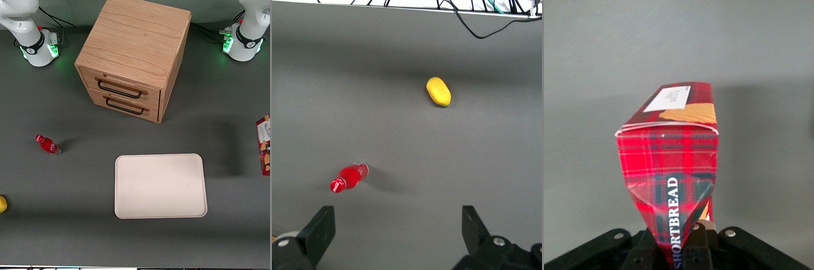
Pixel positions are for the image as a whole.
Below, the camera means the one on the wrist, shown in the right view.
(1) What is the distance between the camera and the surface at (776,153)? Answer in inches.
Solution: ~13.5in
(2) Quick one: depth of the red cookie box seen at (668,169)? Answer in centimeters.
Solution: ~10.3cm
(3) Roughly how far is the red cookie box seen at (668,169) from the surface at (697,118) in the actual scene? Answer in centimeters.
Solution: ~2.9cm
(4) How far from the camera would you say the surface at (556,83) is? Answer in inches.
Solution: ~12.8in
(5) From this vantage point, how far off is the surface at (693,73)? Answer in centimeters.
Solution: ~30.5cm
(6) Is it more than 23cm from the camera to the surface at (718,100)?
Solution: yes
